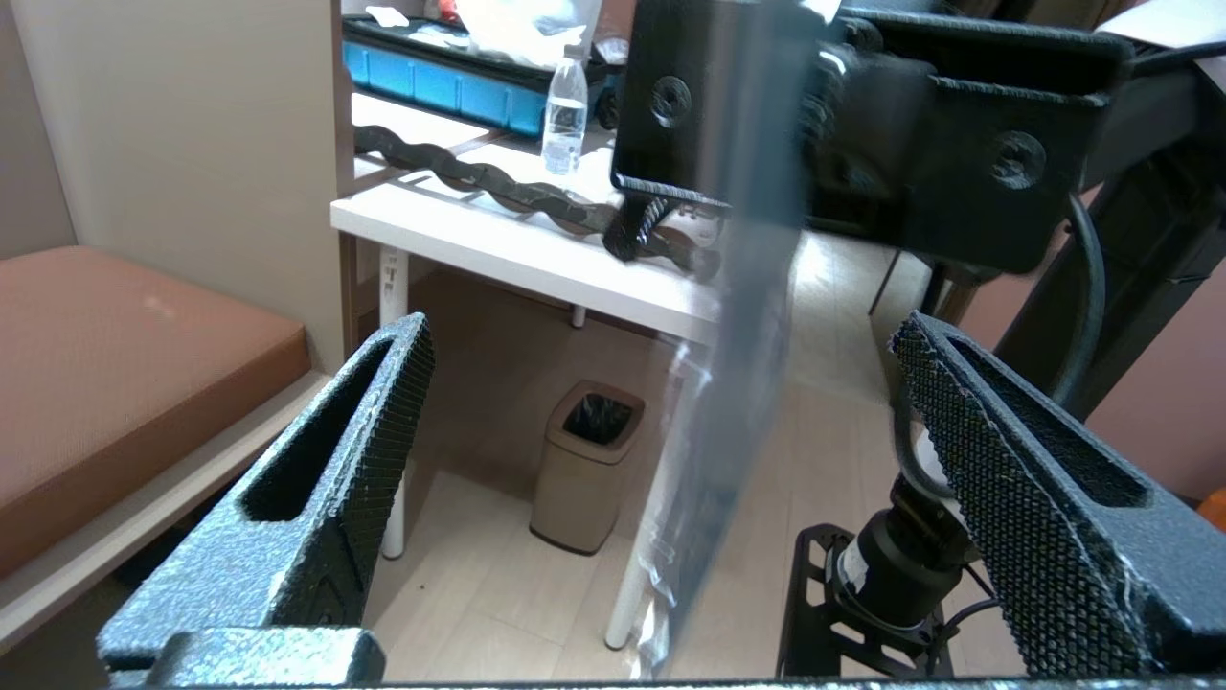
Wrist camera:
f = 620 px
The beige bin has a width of 17.2 cm.
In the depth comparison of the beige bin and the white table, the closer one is the white table.
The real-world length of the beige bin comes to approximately 36.0 cm.
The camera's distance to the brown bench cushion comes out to 77.1 cm.
